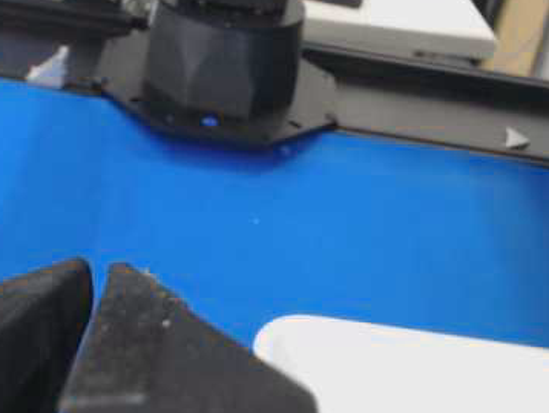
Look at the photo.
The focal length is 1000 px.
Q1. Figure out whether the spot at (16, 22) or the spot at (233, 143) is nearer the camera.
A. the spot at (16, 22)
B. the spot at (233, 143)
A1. B

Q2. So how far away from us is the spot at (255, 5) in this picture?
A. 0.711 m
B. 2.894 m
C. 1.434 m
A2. A

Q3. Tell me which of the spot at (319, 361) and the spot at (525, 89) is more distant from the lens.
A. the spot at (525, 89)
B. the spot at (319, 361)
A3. A

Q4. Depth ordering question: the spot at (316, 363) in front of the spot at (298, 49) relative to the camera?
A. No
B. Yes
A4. B

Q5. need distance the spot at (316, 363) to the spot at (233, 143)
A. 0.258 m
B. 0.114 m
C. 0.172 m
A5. A

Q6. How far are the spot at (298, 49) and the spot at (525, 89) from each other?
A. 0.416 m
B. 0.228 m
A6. B

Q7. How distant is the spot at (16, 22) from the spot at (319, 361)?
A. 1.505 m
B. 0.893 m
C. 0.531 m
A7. C

